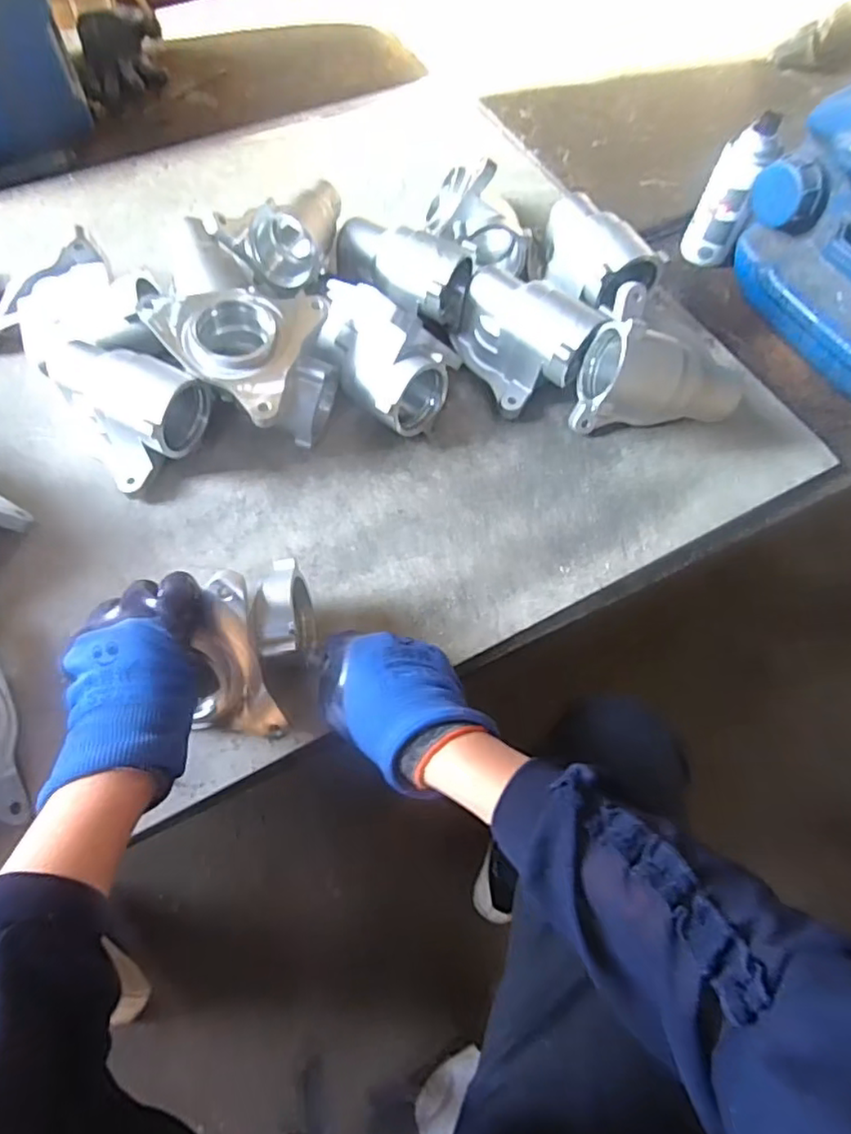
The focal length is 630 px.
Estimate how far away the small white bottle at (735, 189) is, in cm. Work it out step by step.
Edge pixels: (770, 110), (695, 265)
Real size ≈ 19.9 cm
Size in pixels = √((770 - 695)² + (265 - 110)²) = 172 px
Depth = focal length × real size / size in pixels = 630 × 19.9 / 172 = 72.9 cm
